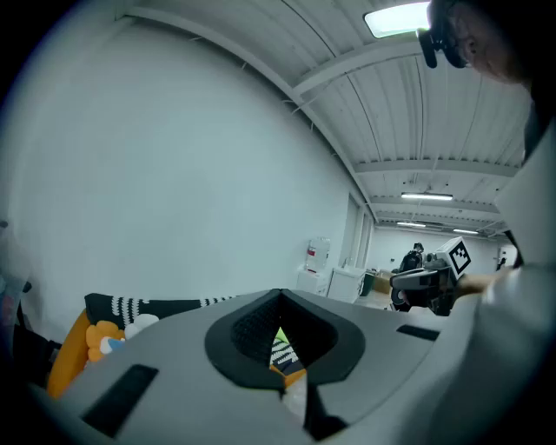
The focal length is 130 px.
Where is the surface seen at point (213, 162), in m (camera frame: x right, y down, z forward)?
(-0.481, -0.446, 0.851)

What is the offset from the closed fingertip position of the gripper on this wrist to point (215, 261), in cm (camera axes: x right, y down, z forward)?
(-48.2, 22.4, 79.9)

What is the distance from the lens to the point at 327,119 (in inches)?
60.56

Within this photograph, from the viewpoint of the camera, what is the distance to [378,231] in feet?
15.534

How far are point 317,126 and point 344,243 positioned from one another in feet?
8.434

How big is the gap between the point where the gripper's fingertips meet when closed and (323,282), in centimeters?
161.2

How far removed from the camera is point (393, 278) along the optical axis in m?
0.254

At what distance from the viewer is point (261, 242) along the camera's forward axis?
1177 mm

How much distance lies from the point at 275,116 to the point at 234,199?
40.94 inches

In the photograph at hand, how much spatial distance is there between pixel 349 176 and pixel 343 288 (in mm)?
2340

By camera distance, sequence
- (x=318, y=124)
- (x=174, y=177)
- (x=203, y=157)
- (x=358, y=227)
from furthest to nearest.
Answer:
(x=358, y=227)
(x=318, y=124)
(x=203, y=157)
(x=174, y=177)

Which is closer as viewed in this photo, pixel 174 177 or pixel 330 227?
pixel 174 177

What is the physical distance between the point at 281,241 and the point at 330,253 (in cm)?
123.2

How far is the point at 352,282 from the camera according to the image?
2.053 metres

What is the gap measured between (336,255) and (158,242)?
8.356ft

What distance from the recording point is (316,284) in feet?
4.611

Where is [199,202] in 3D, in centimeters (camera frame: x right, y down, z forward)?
(-54.6, -14.5, 81.4)

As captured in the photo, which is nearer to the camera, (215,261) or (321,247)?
(215,261)

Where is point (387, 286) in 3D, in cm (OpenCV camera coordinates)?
(306.5, 177.8, 292.7)

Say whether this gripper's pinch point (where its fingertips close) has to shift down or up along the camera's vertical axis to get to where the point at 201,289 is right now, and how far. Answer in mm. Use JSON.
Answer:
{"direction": "down", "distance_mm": 434}

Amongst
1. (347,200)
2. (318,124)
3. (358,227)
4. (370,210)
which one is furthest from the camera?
(370,210)

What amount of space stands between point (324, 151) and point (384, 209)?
12.573 feet

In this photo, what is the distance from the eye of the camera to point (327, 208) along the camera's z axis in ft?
6.544

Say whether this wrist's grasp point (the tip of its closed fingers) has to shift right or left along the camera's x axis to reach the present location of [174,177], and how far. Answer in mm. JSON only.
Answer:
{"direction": "left", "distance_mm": 681}

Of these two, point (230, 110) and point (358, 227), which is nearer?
point (230, 110)

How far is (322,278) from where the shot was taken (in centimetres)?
146.1

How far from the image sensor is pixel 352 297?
6.524 ft
